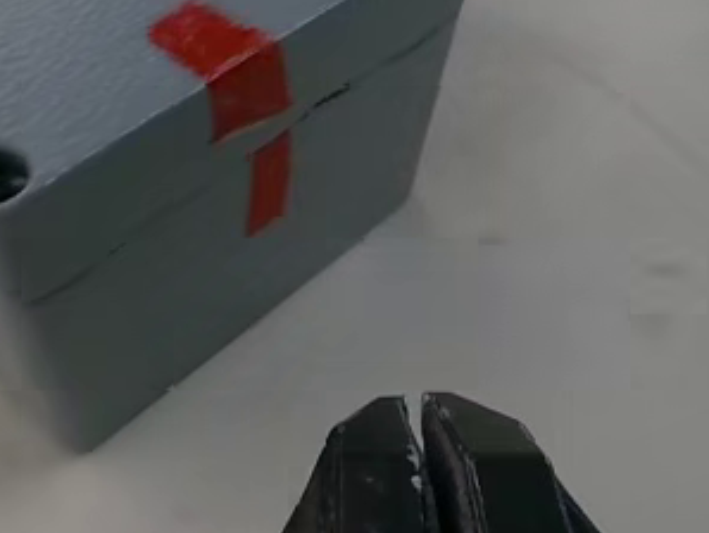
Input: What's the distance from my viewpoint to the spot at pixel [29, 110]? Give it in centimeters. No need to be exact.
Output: About 10 cm.
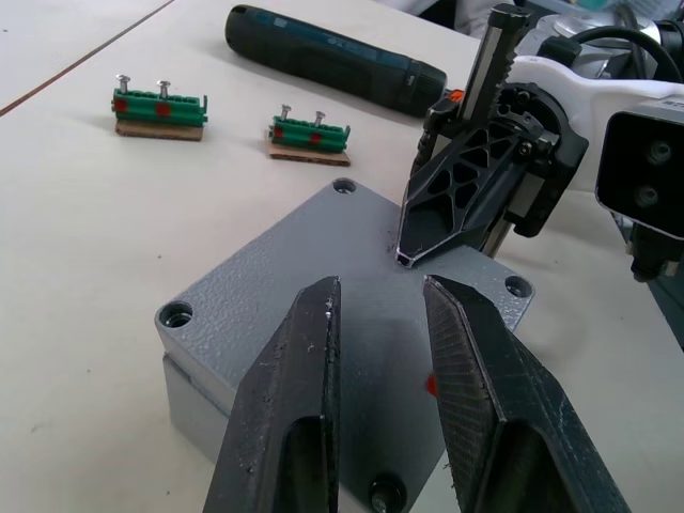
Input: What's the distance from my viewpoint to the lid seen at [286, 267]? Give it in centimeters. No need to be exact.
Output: About 11 cm.
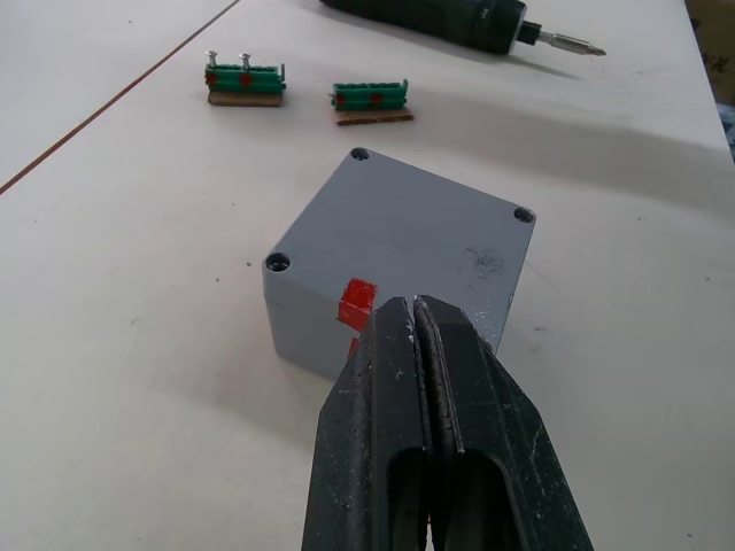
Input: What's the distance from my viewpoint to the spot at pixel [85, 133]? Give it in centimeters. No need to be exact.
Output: About 25 cm.
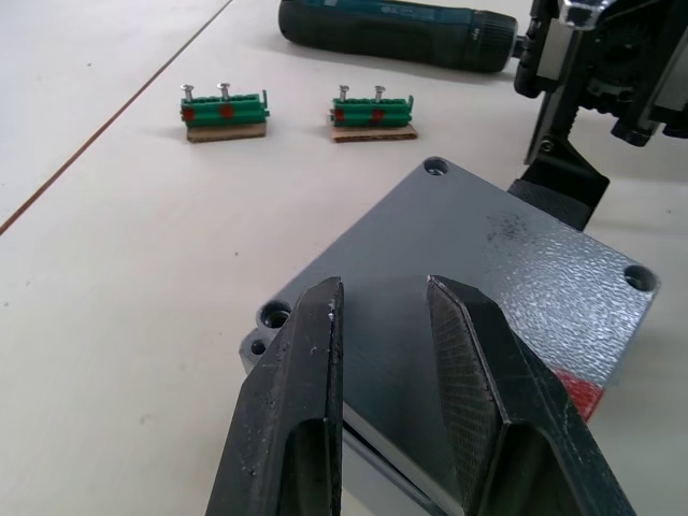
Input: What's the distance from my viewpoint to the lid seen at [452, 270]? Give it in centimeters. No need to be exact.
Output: About 11 cm.
